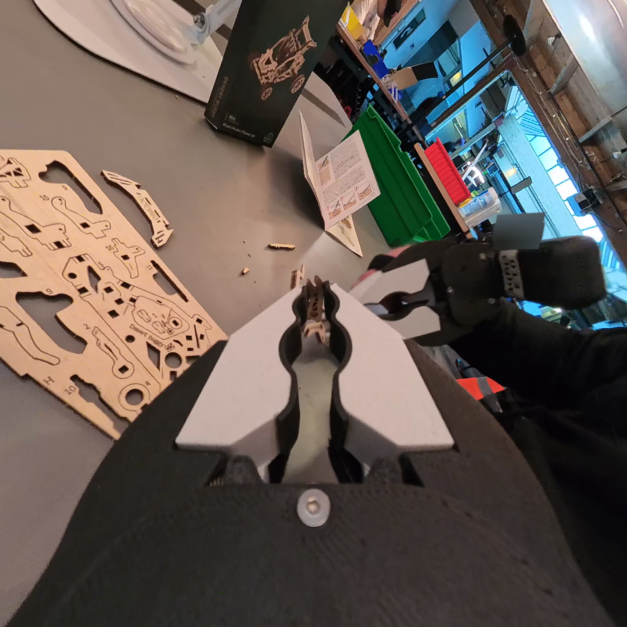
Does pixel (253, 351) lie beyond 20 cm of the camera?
No

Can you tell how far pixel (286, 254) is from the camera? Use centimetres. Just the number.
29.9

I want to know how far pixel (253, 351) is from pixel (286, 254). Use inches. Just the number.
8.7

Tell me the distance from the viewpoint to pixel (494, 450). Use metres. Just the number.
0.061

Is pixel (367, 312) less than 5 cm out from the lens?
No

